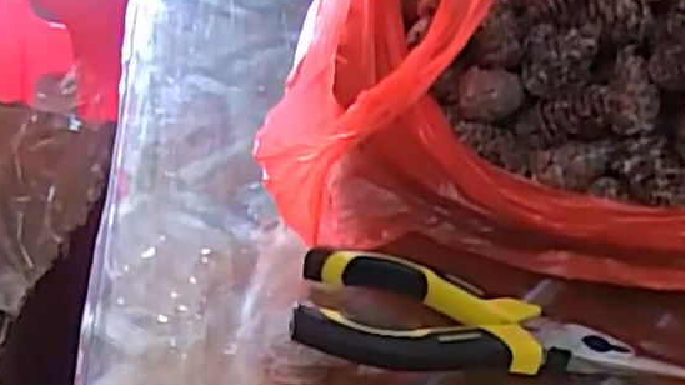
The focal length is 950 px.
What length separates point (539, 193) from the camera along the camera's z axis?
0.402 meters

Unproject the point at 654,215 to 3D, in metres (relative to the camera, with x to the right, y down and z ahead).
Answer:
(0.124, 0.009, 0.390)

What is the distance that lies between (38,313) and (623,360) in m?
0.456

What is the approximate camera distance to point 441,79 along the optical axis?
1.358ft

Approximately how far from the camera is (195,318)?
1.273ft

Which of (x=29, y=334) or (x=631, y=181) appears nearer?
(x=631, y=181)

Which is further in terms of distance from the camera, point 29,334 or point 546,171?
point 29,334

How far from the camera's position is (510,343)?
1.251 ft

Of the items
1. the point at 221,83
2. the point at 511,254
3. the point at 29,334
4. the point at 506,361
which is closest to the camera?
the point at 506,361

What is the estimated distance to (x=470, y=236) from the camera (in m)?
0.444

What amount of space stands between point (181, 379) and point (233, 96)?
0.206m

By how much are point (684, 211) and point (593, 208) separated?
3.4 centimetres

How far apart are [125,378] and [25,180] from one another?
0.563 meters

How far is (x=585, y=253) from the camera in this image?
1.362ft

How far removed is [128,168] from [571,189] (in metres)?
0.210

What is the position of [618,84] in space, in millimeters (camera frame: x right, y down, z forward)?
(113, -45, 401)

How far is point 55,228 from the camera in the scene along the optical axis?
0.862m

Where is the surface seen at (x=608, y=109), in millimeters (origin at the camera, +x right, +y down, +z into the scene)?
(108, -34, 399)

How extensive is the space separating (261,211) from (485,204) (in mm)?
104

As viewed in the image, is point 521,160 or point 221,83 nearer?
point 521,160

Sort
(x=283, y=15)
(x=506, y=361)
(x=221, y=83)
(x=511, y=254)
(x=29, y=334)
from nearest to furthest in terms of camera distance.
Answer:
(x=506, y=361) < (x=511, y=254) < (x=221, y=83) < (x=283, y=15) < (x=29, y=334)

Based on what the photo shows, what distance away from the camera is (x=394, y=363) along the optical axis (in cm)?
37.5

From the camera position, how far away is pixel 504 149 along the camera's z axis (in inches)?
16.11
